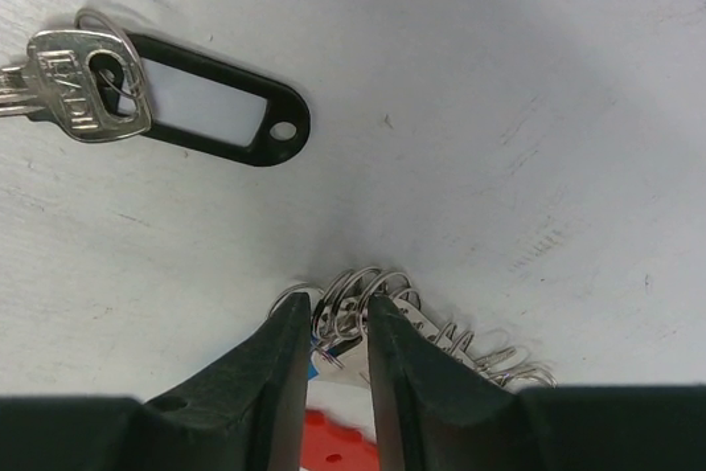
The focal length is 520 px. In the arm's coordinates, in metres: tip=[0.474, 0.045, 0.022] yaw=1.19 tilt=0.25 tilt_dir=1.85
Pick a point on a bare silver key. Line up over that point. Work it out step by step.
Bare silver key: pixel (54, 86)
Spot straight below the gripper: (330, 269)
Offset right in the image ~ -0.056 m
Offset up in the image ~ 0.065 m
Image right, in the arm's axes = (cos(yaw), sin(yaw)) = (cos(1.19), sin(1.19)) = (0.372, 0.928)
Image up, in the arm's axes = (-sin(yaw), cos(yaw)) = (-0.928, 0.372)
Move = offset right * image right + offset up * image up = -0.056 * (0.372, 0.928) + 0.065 * (-0.928, 0.372) = (-0.081, -0.028) m
Target = tip + move = (0.474, 0.045) + (-0.081, -0.028) = (0.393, 0.017) m
Distance to move = sqrt((-0.081)**2 + (-0.028)**2) = 0.086 m
Lined up to begin with (within 0.02 m)? 0.086 >= 0.02, so no
